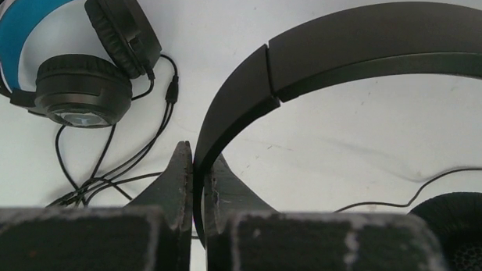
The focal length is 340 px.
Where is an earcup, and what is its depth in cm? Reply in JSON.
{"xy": [119, 51], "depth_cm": 34.5}
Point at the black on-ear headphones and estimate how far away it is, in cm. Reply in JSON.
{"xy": [82, 94], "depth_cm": 32.6}
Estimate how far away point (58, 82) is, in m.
0.325
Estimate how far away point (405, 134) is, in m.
0.405
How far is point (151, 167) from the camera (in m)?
0.406
